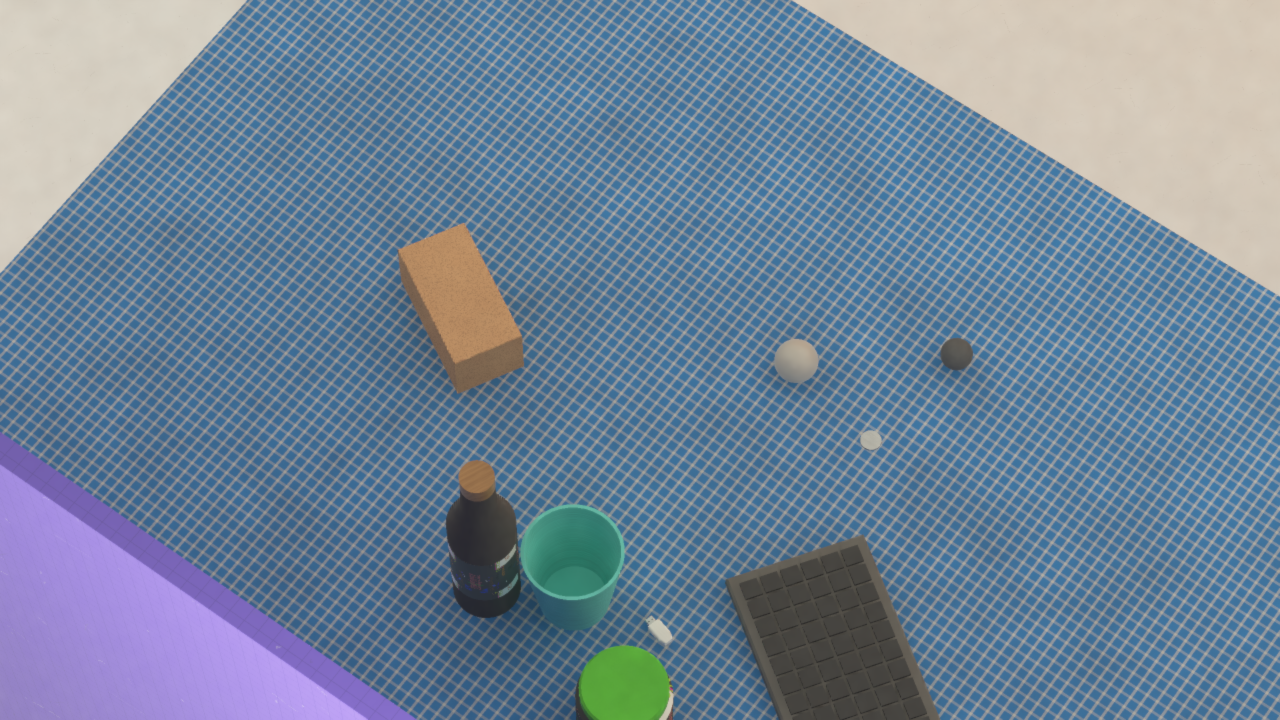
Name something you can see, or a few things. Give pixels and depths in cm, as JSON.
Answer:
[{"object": "cup", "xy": [573, 564], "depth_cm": 330.5}, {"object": "box", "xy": [461, 308], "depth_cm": 335.8}]

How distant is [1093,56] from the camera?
4473mm

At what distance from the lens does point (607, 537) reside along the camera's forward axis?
3.24m

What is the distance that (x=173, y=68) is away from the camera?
14.655ft

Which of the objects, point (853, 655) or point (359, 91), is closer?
point (853, 655)

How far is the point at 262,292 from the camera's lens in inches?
135.22

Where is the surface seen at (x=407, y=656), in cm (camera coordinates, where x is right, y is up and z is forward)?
(-20.3, -25.9, 327.4)

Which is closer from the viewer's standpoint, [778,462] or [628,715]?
[628,715]

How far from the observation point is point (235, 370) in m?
3.40

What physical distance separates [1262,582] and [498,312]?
0.72 meters

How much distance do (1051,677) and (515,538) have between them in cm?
48.7

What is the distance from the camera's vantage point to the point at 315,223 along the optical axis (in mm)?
3467

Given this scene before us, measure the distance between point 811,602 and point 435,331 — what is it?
0.42 metres

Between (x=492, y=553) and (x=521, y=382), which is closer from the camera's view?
(x=492, y=553)

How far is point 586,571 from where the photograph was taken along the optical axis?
3.31 metres

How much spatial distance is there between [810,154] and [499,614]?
0.55 m

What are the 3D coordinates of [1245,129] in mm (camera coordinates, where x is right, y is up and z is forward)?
(716, 273, 4428)

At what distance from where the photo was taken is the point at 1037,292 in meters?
3.43
